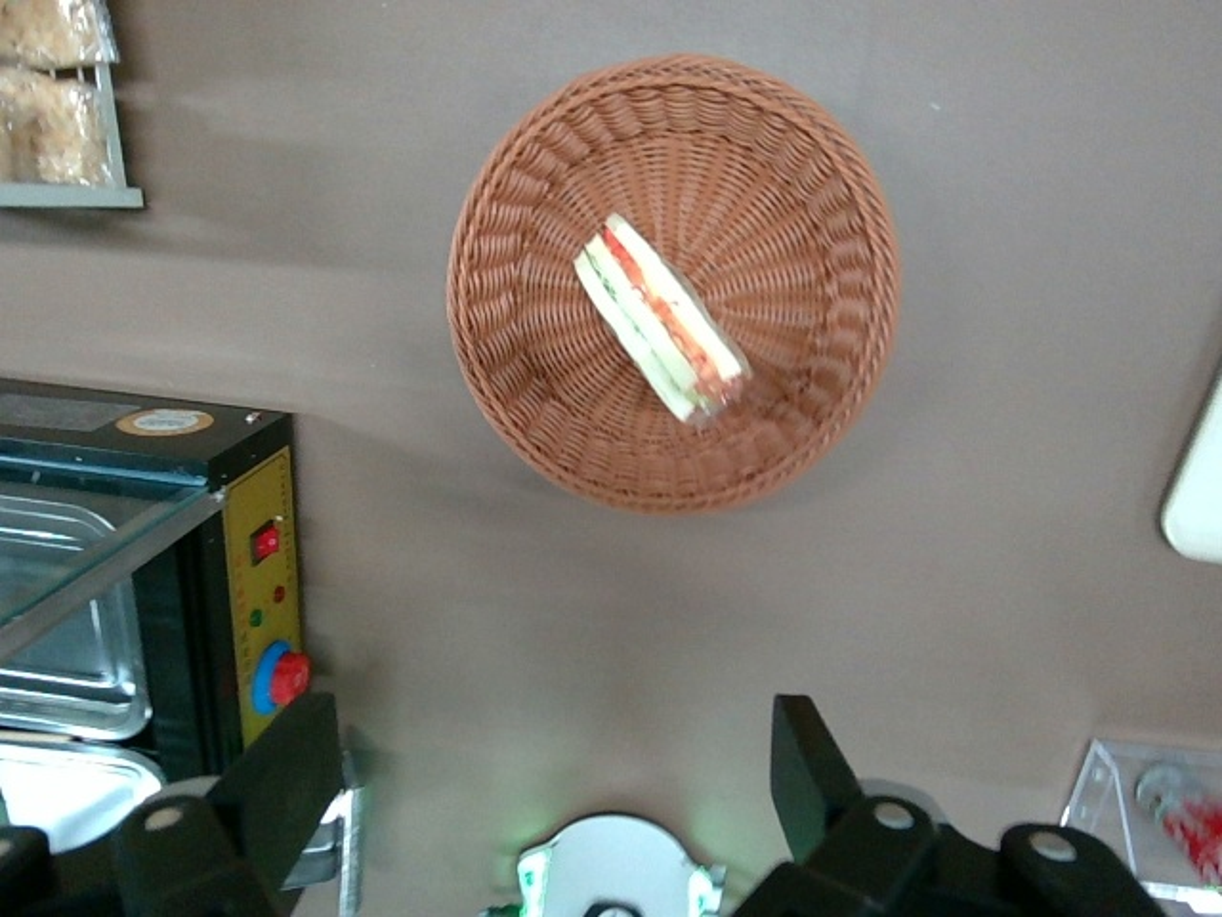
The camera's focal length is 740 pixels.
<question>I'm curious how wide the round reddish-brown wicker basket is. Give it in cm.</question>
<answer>28.8</answer>
